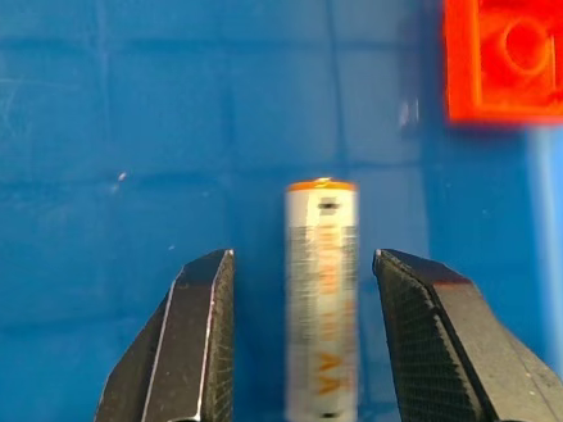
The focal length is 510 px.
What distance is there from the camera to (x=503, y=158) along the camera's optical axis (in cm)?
13.8

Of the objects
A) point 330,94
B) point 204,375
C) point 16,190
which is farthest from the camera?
point 330,94

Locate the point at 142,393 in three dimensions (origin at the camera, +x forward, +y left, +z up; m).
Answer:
(0.061, 0.017, -0.023)

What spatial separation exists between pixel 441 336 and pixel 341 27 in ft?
0.279

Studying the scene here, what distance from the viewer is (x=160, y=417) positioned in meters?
0.058

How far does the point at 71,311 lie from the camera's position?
0.325 feet

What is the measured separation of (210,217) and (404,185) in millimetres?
49

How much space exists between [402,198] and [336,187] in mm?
27

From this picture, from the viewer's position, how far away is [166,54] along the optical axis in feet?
0.369

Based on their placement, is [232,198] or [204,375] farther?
[232,198]

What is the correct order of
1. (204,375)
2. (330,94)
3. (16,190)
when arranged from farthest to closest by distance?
(330,94), (16,190), (204,375)

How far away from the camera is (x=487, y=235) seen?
0.134 m

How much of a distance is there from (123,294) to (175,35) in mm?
59

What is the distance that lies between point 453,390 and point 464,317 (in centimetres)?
1.0

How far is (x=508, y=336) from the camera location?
6.9 centimetres

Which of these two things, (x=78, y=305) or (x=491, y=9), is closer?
(x=78, y=305)

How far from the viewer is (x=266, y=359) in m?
0.110

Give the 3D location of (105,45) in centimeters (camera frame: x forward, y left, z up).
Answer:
(10.8, 3.8, 3.6)

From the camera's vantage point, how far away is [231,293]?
0.092m

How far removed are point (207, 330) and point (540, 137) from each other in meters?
0.111

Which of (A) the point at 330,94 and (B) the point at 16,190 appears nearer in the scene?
(B) the point at 16,190

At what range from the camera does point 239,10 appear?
0.392 feet

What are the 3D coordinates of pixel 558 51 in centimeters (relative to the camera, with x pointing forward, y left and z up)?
(12.8, -6.5, 3.8)
